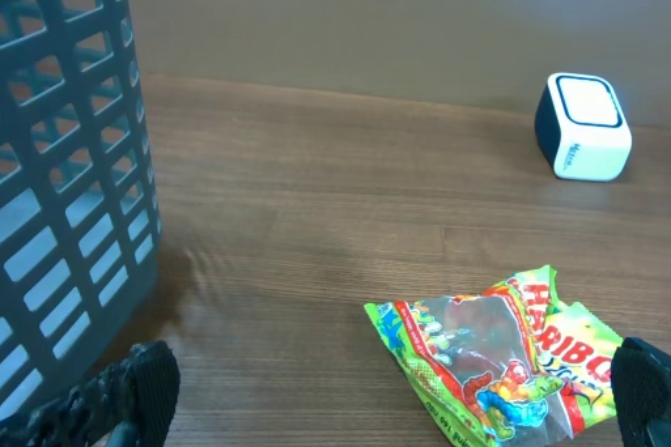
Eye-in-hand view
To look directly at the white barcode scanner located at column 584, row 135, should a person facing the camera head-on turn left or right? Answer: left
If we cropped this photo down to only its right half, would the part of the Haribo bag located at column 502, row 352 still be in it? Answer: yes
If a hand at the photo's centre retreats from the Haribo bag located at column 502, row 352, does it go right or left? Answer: left
